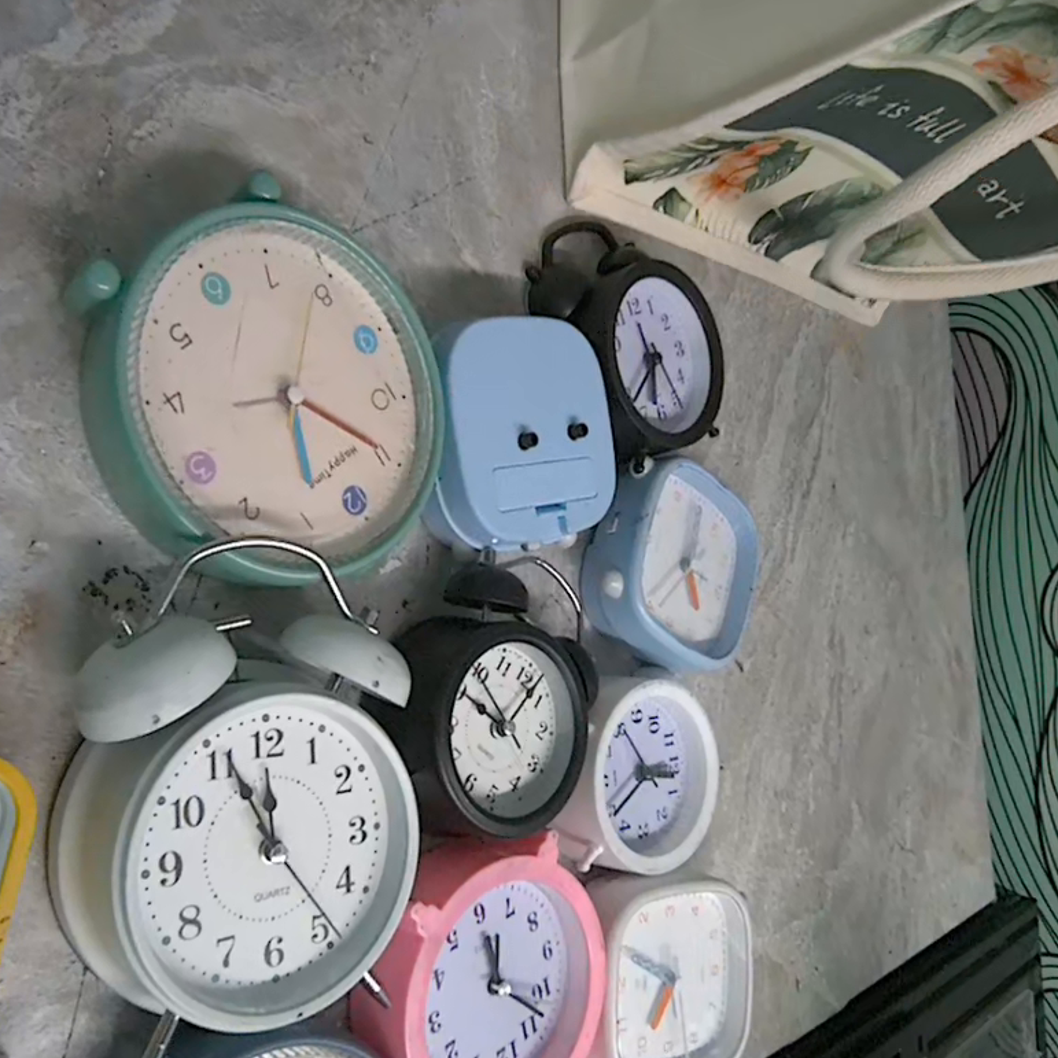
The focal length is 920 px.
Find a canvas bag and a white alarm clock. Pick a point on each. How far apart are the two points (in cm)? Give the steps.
Canvas bag: pixel (877, 25), depth ≈ 34.2 cm
White alarm clock: pixel (238, 803), depth ≈ 29.8 cm
Offset in the image plane ≈ 34.4 cm
Depth offset = 34.2 − 29.8 = 4.4 cm
Total distance = √(offset in the image plane² + depth offset²) = √(34.4² + 4.4²) = 34.7 cm
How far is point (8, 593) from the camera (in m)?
0.30
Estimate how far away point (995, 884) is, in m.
0.80
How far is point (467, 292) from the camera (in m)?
0.42
